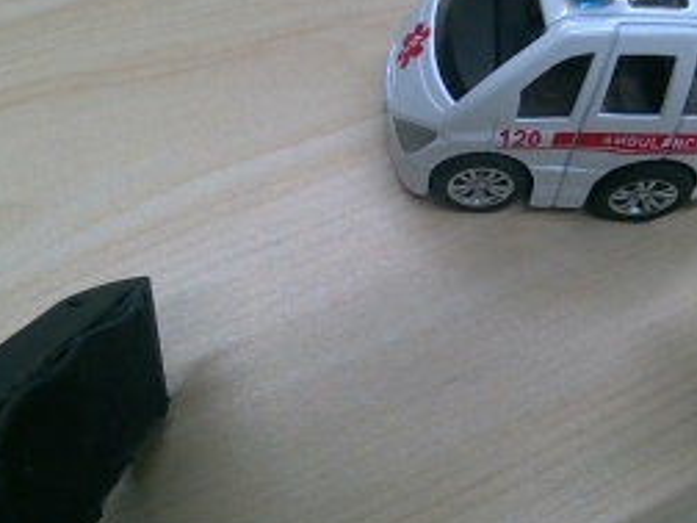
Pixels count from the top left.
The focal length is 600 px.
**Question:** If you measured from the camera, would the surface at (x=37, y=280) or the toy ambulance at (x=587, y=70) be closer?
**Answer:** That would be the toy ambulance at (x=587, y=70).

**Question:** Let me know the depth of the surface at (x=128, y=123).
**Answer:** The depth is 12.8 centimetres.

**Question:** Depth of the surface at (x=369, y=286) from the viewer?
**Answer:** About 10.7 centimetres.

